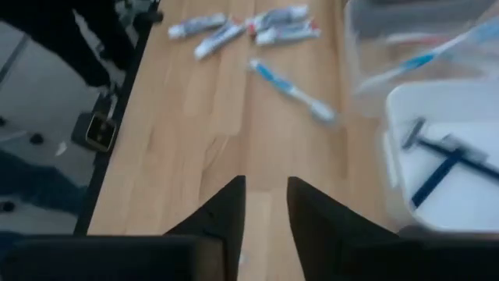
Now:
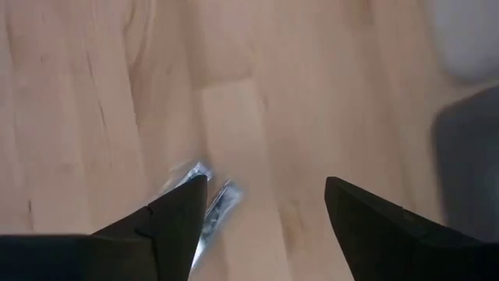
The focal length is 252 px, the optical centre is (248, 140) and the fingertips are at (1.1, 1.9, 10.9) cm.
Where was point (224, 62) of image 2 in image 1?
[257, 179]
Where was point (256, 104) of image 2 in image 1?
[268, 208]
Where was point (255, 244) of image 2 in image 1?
out of view
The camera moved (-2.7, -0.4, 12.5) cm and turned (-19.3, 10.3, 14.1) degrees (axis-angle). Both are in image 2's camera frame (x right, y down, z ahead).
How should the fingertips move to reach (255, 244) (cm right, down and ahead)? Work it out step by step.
Match in image 1: out of view, so can't triangulate
Estimated depth: about 17.2 cm
Right of the camera = (x - centre x) * depth / focal length = (255 - 248) * 17.2 / 252 = 0.5 cm
Down from the camera = (y - centre y) * depth / focal length = (244 - 140) * 17.2 / 252 = 7.1 cm
From the fingertips = (right, down, depth) - fingertips = (0.5, 7.1, 17.2) - (1.1, 1.9, 10.9) = (-0.6, 5.2, 6.3) cm
Between the fingers? no
